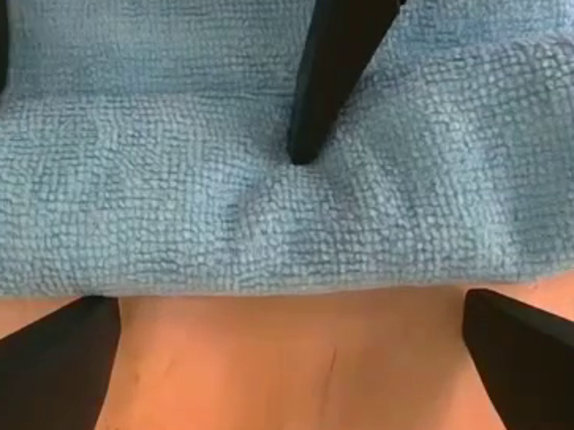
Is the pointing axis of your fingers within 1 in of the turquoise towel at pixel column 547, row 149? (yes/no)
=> no
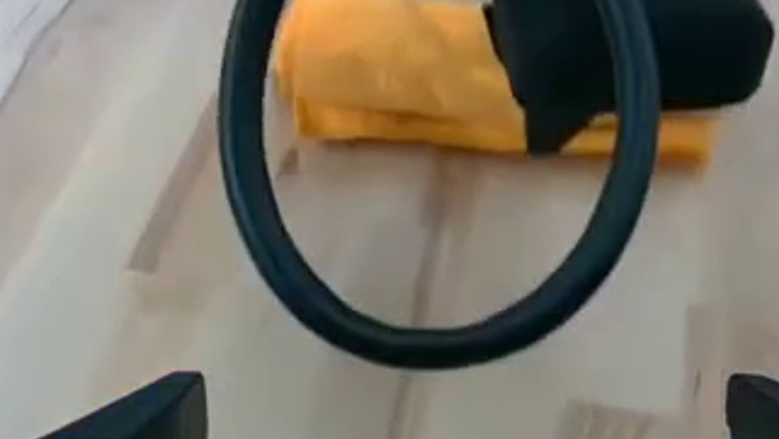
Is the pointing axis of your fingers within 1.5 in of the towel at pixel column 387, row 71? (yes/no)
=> yes
